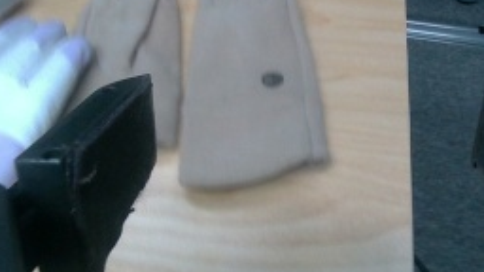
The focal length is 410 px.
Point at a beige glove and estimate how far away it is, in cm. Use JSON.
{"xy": [252, 116], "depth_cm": 26.1}
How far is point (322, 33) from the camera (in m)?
0.331
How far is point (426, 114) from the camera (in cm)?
100.3
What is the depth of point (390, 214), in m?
0.220
